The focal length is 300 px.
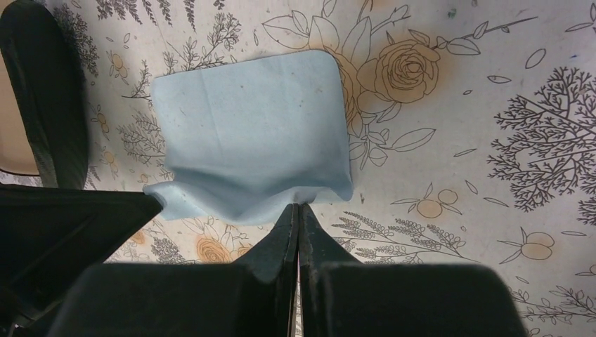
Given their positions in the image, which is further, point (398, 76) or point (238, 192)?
point (238, 192)

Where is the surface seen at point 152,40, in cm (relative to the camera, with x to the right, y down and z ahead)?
(-9.2, -8.1, 18.6)

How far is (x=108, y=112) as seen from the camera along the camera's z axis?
23.7 cm

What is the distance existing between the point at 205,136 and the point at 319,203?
0.087 metres

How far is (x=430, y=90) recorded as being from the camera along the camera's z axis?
12.8cm

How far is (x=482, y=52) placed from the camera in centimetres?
11.4

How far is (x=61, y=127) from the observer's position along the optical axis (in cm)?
21.9

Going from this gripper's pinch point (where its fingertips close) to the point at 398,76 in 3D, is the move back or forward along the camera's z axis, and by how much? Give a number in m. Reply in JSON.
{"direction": "back", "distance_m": 0.018}

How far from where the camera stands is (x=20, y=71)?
0.178m

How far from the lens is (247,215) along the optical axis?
0.188 metres

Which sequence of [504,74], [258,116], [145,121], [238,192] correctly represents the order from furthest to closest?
[145,121]
[238,192]
[258,116]
[504,74]

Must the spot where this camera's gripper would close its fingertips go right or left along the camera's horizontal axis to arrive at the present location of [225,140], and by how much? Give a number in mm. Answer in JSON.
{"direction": "left", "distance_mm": 47}

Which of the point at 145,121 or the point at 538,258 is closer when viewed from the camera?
the point at 538,258

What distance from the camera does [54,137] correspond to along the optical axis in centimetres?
21.4

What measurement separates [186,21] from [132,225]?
0.126 meters

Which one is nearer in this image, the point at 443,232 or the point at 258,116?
the point at 443,232

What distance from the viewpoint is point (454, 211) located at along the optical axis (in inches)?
5.68

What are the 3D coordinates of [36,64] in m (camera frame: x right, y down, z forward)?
(-0.165, -0.067, 0.187)

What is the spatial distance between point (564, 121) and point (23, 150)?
1.250ft

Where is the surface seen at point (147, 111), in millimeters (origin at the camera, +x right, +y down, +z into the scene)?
(-109, -43, 215)

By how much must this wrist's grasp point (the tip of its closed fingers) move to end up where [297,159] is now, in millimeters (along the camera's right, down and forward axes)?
(-1, -26, 24)

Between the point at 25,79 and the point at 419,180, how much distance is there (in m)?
0.234

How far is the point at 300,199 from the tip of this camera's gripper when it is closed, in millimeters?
15

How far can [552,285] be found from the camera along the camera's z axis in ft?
0.451

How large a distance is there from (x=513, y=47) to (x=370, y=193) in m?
0.087

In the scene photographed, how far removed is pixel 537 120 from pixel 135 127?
24.5 centimetres

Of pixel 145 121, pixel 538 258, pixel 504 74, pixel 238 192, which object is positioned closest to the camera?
pixel 504 74
